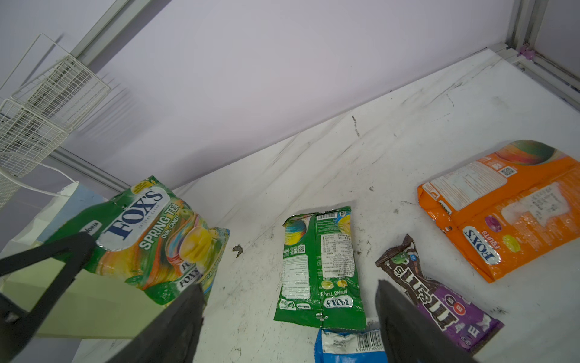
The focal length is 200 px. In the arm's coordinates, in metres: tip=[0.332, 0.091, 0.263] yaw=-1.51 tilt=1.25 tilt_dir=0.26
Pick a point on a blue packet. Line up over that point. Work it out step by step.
Blue packet: pixel (337, 347)
Where the gripper would land: (385, 337)
Gap right in the picture ~ -0.059 m
Gap up in the picture ~ -0.007 m
Picture right, in the arm's axes = (cos(yaw), sin(yaw)) = (cos(-1.51), sin(-1.51)) = (0.061, -0.998)
Picture up, in the arm's axes = (-sin(yaw), cos(yaw)) = (0.998, 0.061)
Move = gap right * picture right + gap up * picture up = -0.059 * (0.061, -0.998) + (-0.007) * (0.998, 0.061) = (-0.011, 0.058) m
Target = tip + move = (0.332, 0.091) + (-0.011, 0.058) = (0.321, 0.149) m
Length of the move = sqrt((-0.011)**2 + 0.058**2) = 0.059 m
Lined up before the move (within 0.02 m)? 0.059 >= 0.02, so no
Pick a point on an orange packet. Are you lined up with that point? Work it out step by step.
Orange packet: pixel (504, 204)
Where the gripper would land: (385, 337)
Gap right in the picture ~ 0.172 m
Gap up in the picture ~ 0.105 m
Picture right, in the arm's axes = (cos(yaw), sin(yaw)) = (cos(-1.51), sin(-1.51)) = (0.061, -0.998)
Picture up, in the arm's axes = (-sin(yaw), cos(yaw)) = (0.998, 0.061)
Move = gap right * picture right + gap up * picture up = 0.172 * (0.061, -0.998) + 0.105 * (0.998, 0.061) = (0.115, -0.165) m
Target = tip + move = (0.332, 0.091) + (0.115, -0.165) = (0.447, -0.074) m
Length of the move = sqrt(0.115**2 + (-0.165)**2) = 0.201 m
Lined up (within 0.02 m)? 0.201 >= 0.02, so no
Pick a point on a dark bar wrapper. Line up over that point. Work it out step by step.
Dark bar wrapper: pixel (464, 323)
Where the gripper would land: (385, 337)
Gap right in the picture ~ 0.084 m
Gap up in the picture ~ 0.006 m
Picture right, in the arm's axes = (cos(yaw), sin(yaw)) = (cos(-1.51), sin(-1.51)) = (0.061, -0.998)
Picture up, in the arm's axes = (-sin(yaw), cos(yaw)) = (0.998, 0.061)
Move = gap right * picture right + gap up * picture up = 0.084 * (0.061, -0.998) + 0.006 * (0.998, 0.061) = (0.011, -0.083) m
Target = tip + move = (0.332, 0.091) + (0.011, -0.083) = (0.343, 0.008) m
Length of the move = sqrt(0.011**2 + (-0.083)**2) = 0.084 m
Lined up before the move (within 0.02 m)? 0.084 >= 0.02, so no
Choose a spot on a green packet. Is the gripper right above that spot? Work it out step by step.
Green packet: pixel (319, 300)
Where the gripper would land: (385, 337)
Gap right in the picture ~ -0.075 m
Gap up in the picture ~ 0.043 m
Picture right, in the arm's axes = (cos(yaw), sin(yaw)) = (cos(-1.51), sin(-1.51)) = (0.061, -0.998)
Picture up, in the arm's axes = (-sin(yaw), cos(yaw)) = (0.998, 0.061)
Move = gap right * picture right + gap up * picture up = -0.075 * (0.061, -0.998) + 0.043 * (0.998, 0.061) = (0.038, 0.077) m
Target = tip + move = (0.332, 0.091) + (0.038, 0.077) = (0.370, 0.168) m
Length of the move = sqrt(0.038**2 + 0.077**2) = 0.086 m
Lined up (within 0.02 m)? 0.086 >= 0.02, so no
